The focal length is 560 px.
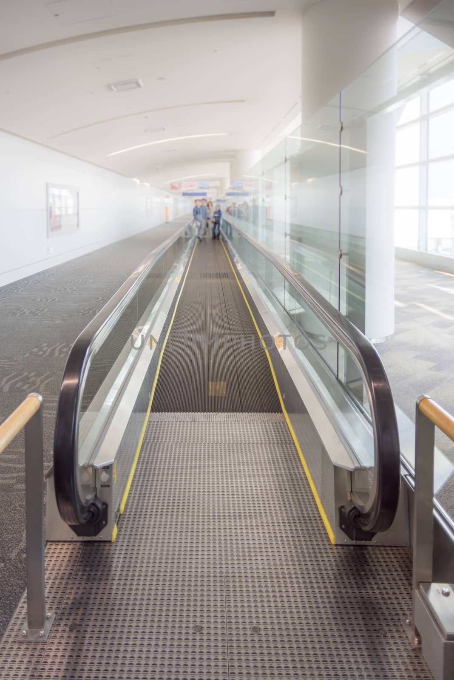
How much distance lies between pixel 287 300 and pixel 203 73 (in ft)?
25.7

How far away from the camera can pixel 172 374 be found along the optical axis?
5.36 metres

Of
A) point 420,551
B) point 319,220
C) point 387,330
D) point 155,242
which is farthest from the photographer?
point 155,242

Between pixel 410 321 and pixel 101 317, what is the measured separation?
5.97 feet

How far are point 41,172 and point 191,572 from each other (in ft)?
46.3

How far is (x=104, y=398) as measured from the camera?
3.20 m

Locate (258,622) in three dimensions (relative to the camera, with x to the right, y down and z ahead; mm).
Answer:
(122, 1104, 2195)

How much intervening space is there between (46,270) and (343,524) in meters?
13.5

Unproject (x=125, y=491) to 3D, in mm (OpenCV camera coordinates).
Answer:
(-559, 838, 3102)

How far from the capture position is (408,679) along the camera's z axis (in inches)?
75.3

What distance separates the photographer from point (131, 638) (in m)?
2.11

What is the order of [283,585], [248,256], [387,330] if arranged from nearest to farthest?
1. [283,585]
2. [387,330]
3. [248,256]

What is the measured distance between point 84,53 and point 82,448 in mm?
8087

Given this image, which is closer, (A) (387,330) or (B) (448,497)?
(B) (448,497)

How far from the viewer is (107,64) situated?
963 centimetres

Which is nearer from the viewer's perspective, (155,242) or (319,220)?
(319,220)

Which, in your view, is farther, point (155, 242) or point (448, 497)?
point (155, 242)

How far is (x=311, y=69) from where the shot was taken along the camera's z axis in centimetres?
782

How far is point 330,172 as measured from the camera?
5.11 m

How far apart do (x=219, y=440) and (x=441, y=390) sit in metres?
1.48

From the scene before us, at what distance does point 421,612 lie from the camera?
200 centimetres

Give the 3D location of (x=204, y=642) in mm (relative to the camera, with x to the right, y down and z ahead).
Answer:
(-84, 1123, 2086)

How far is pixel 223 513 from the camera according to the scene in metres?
2.99
